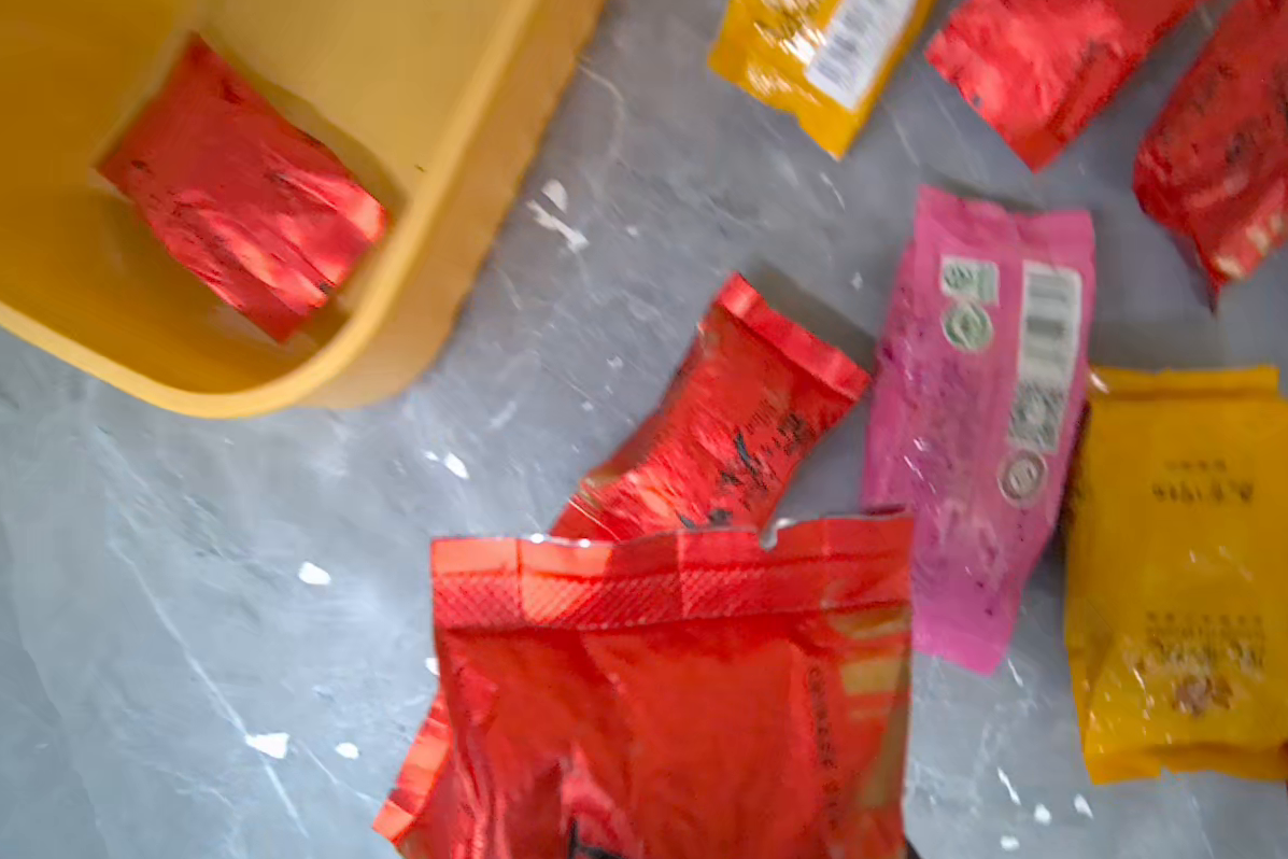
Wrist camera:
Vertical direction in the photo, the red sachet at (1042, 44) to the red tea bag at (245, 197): down.
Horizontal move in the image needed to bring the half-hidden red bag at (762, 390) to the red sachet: right.
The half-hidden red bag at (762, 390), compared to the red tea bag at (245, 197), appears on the right side in the image.
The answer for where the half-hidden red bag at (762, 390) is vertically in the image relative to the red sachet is down.
